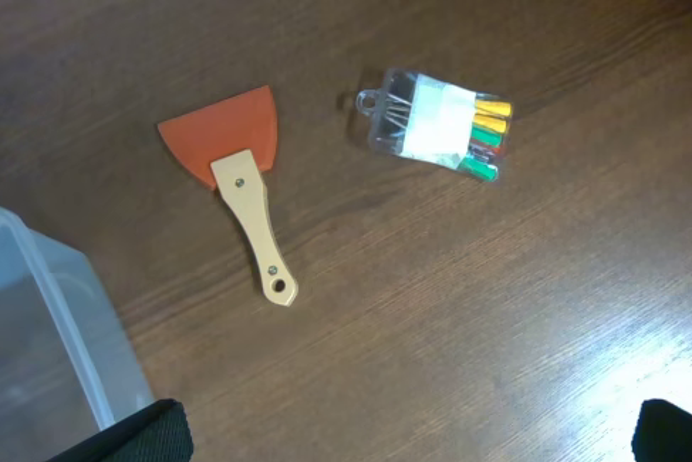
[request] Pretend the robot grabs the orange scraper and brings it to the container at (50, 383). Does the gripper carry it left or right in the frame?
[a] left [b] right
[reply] [a] left
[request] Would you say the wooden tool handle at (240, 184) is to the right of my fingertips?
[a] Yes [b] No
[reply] [b] No
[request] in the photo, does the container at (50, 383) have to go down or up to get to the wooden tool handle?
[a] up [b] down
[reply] [a] up
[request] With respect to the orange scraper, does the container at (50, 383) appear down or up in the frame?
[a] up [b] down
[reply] [b] down
